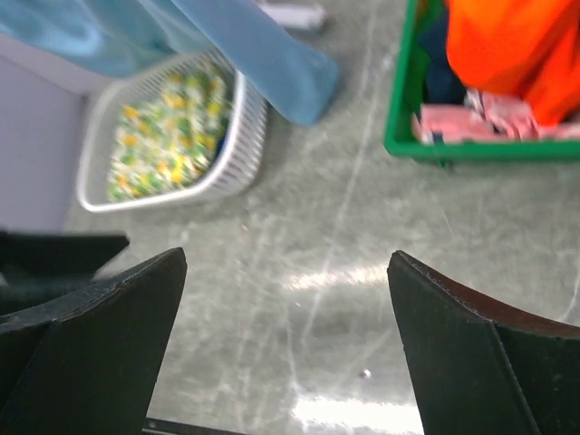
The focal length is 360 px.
Looking through the camera, the point at <131, 265> is about 61.5cm away.
When the point at <81, 370> and the point at <482, 83> are compared by distance to the camera, the closer is the point at <81, 370>.
Seen from the camera, the point at <163, 45> lies at a depth of 51.7cm.
The depth at the point at <333, 236> is 42.2cm.
The image puts the point at <253, 51> at a depth of 38.2cm.
